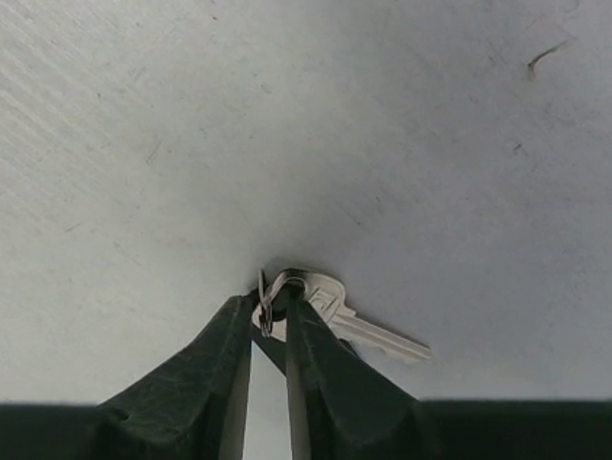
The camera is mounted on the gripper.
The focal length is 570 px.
Measured in 3D, the distance from pixel x=196, y=347 to pixel x=243, y=56 is six centimetres.
Pixel x=387, y=268 and pixel x=29, y=117 are nine centimetres apart.
The depth at pixel x=243, y=56 is twelve centimetres.
